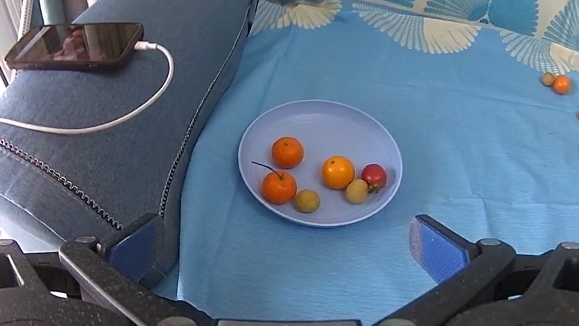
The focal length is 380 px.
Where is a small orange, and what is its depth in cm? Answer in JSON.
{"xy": [338, 171], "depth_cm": 42.4}
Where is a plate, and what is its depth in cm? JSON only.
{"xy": [326, 127], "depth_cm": 50.2}
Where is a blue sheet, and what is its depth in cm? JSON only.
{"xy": [489, 143], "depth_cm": 50.5}
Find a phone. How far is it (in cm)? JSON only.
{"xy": [102, 45], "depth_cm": 34.6}
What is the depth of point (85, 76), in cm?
32.9
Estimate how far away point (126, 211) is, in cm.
30.9
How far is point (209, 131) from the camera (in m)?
0.474
